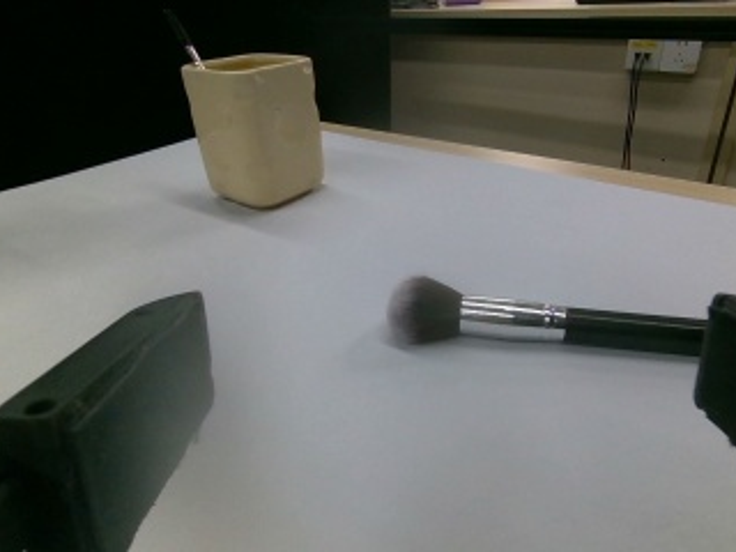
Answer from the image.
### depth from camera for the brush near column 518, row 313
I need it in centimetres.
approximately 23.7 centimetres

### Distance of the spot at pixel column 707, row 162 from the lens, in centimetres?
approximately 125.1 centimetres

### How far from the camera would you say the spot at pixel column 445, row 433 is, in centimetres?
approximately 19.9 centimetres

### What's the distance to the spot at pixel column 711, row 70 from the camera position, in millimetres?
approximately 1157 millimetres

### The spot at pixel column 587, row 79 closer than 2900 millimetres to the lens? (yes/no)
yes

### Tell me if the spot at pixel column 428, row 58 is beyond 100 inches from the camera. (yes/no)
no

